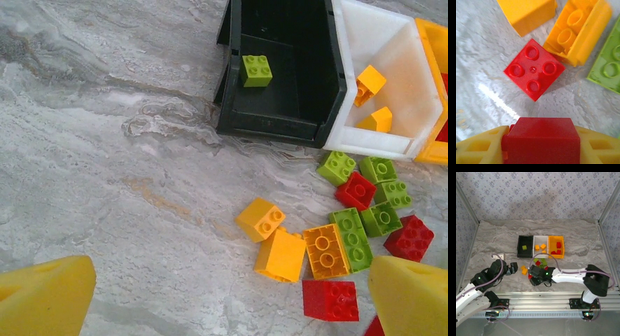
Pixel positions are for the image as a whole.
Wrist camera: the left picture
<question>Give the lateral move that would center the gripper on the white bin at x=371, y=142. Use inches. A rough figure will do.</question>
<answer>right 6 in</answer>
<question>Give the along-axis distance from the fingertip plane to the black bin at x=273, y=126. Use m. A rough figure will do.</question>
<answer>0.21 m</answer>
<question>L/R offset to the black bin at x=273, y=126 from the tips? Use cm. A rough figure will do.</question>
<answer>right 4 cm</answer>
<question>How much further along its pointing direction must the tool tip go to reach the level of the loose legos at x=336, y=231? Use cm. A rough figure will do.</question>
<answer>14 cm</answer>
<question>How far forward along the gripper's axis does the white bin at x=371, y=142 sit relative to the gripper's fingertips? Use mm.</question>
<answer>224 mm</answer>
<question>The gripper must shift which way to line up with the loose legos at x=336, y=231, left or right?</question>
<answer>right</answer>
